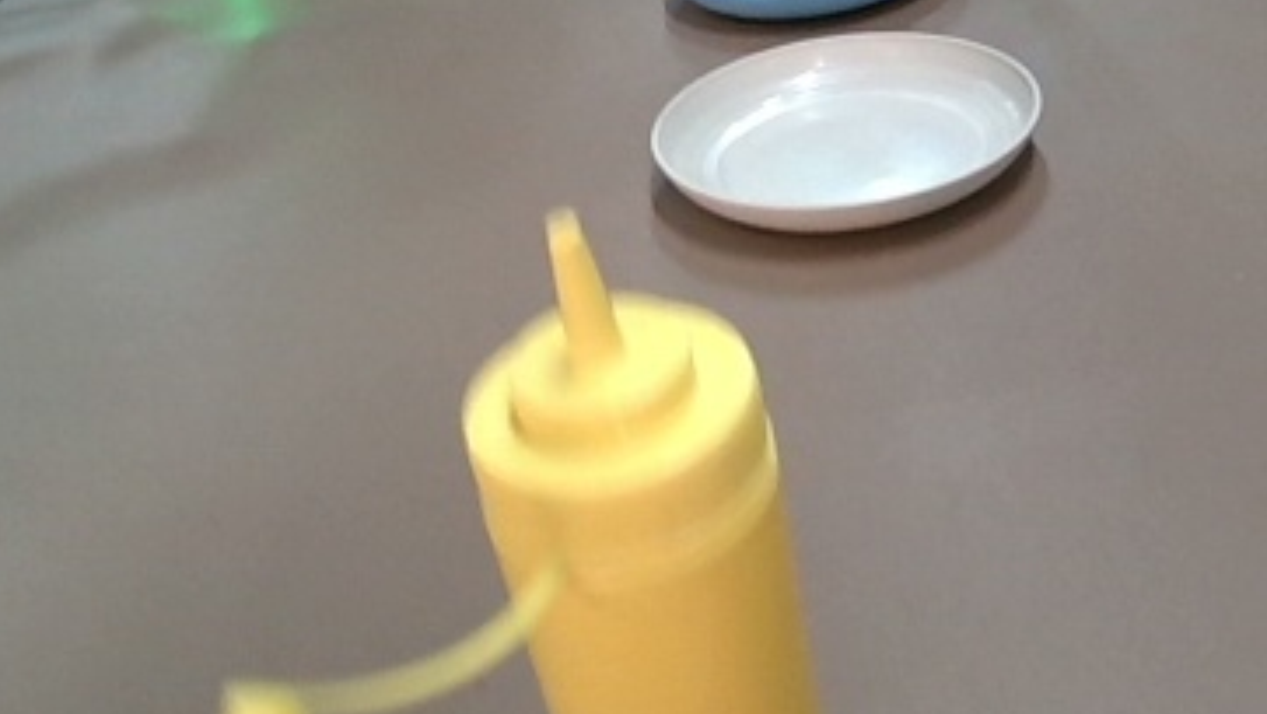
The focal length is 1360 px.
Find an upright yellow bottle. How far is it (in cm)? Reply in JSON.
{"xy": [659, 638], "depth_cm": 25.6}
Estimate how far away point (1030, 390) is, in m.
0.518
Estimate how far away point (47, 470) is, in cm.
56.4
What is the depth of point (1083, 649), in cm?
41.0
